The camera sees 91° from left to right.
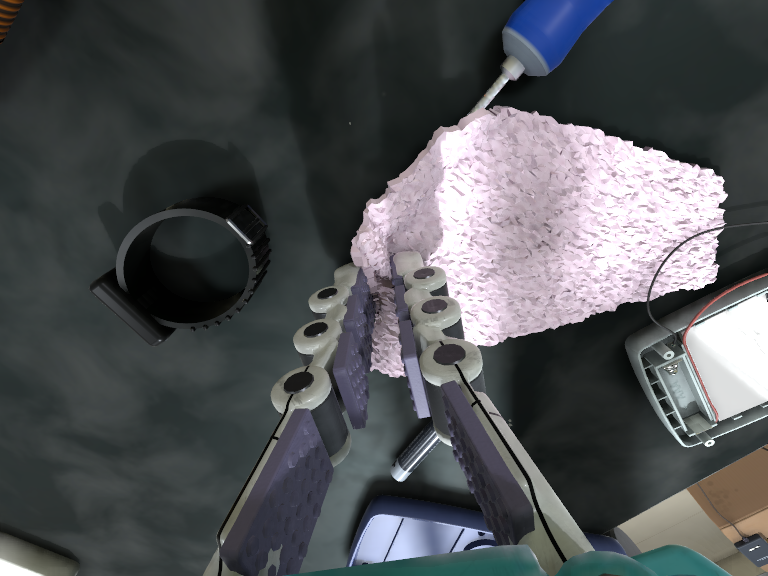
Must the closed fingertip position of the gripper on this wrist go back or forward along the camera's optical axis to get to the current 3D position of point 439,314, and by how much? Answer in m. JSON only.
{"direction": "back", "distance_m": 0.041}

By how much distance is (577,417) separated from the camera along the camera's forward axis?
20.5 centimetres

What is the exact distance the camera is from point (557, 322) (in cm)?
17.4

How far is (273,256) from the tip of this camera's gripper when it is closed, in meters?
0.05

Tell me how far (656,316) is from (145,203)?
22.9cm

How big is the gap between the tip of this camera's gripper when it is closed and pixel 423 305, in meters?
0.04

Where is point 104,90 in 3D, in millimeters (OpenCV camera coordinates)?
(-99, -70, 135)

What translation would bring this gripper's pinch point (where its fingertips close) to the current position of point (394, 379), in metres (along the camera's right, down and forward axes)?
(0.006, 0.041, 0.043)

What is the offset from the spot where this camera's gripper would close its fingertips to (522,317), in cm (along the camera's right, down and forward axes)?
(6.4, 0.8, 2.4)

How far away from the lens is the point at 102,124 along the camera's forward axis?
14.0cm

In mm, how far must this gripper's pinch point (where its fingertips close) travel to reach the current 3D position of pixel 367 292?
9

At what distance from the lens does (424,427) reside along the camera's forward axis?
20.8 cm

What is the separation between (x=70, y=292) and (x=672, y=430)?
11.70 inches

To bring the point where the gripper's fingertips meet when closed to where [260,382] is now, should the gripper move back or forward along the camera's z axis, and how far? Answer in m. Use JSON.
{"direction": "forward", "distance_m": 0.043}

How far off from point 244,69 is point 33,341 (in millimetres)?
163

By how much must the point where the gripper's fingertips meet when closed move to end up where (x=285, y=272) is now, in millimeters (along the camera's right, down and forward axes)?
(-43, -12, 17)

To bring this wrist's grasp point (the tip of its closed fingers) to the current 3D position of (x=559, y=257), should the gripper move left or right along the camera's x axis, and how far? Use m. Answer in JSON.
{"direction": "right", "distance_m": 0.075}

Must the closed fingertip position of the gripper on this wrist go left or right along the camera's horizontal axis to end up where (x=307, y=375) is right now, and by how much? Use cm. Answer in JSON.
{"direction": "left", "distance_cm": 1.9}

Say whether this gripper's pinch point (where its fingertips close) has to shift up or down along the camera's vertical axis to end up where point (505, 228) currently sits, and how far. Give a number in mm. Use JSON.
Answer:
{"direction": "up", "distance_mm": 29}

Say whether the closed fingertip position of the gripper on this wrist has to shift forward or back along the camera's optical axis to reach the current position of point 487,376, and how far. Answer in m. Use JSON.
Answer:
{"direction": "forward", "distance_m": 0.043}
